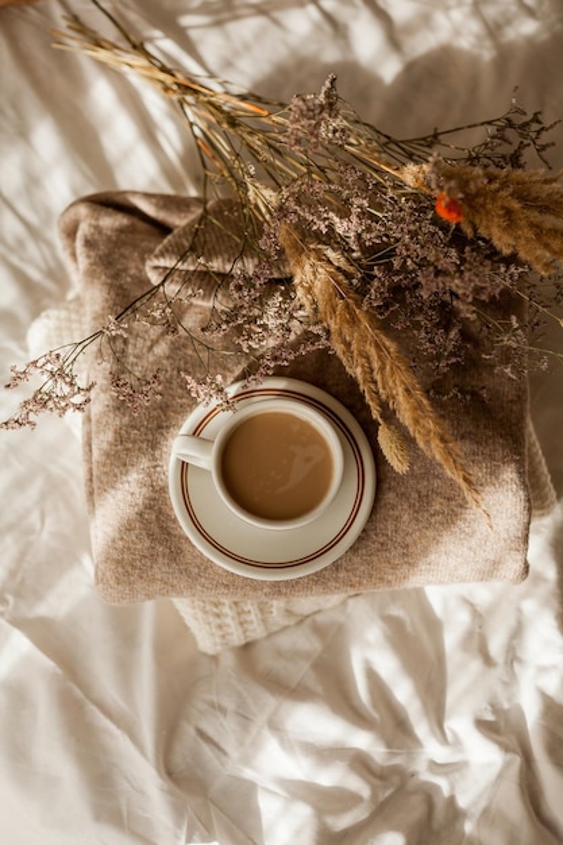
(1) How wide is the white saucer, so I know how far to open the claw, in inches?
Solution: 5.6 inches.
(2) How wide is the white ceramic cup, so I know how far to open the claw, in inches?
Solution: 3.6 inches.
(3) Work out how far the white ceramic cup near <272, 462> is from the white saucer near <272, 543>. Use inches.
Solution: 2.5 inches.
